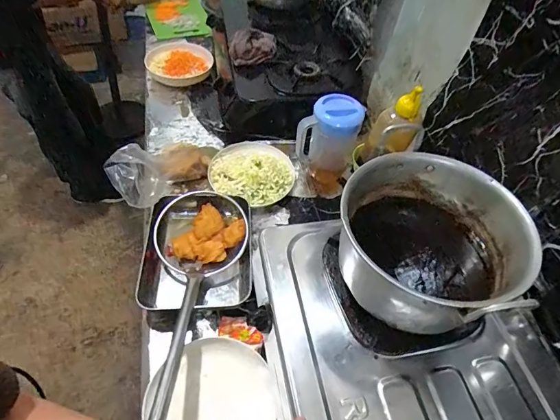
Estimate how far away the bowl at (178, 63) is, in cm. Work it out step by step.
Opposite edges: (144, 61), (214, 61)
Real size ~ 21.9 cm
Size in pixels = 214 - 144 = 70 px
Focal length ~ 380 px
Distance from the camera = focal length * real size / size in pixels = 380 * 21.9 / 70 = 118.9 cm
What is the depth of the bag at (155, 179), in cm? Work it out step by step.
Opposite edges: (122, 196), (207, 148)
Real size ~ 20.8 cm
Size in pixels = sqrt((207 - 122)**2 + (196 - 148)**2) = 98 px
Distance from the camera = focal length * real size / size in pixels = 380 * 20.8 / 98 = 80.7 cm
